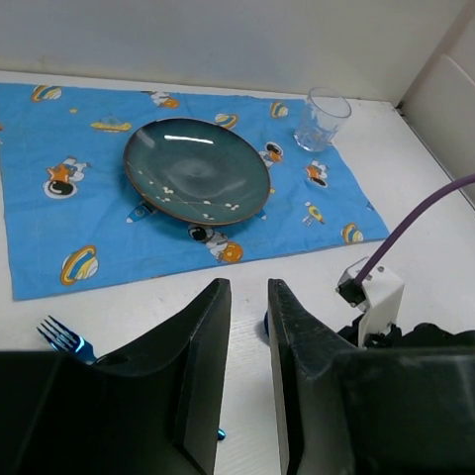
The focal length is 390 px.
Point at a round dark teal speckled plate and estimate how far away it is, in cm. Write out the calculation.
Pixel: (192, 167)
Endpoints: (126, 148), (269, 195)
Size in the image = √((269 - 126)² + (195 - 148)²) = 151 px
True size ≈ 21.3 cm
Distance from the camera = focal length · true size / size in the image = 390 · 21.3 / 151 = 55.0 cm
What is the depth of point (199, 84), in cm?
72.6
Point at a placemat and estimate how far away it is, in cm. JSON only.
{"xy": [82, 232], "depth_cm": 46.6}
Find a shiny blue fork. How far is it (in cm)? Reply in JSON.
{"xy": [59, 336], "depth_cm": 38.5}
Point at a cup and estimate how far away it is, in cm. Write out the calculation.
Pixel: (326, 113)
Endpoints: (304, 108), (335, 132)
Size in the image = √((335 - 304)² + (132 - 108)²) = 39 px
True size ≈ 7.1 cm
Distance from the camera = focal length · true size / size in the image = 390 · 7.1 / 39 = 71.0 cm
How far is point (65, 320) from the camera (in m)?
0.401
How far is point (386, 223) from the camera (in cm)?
68.2
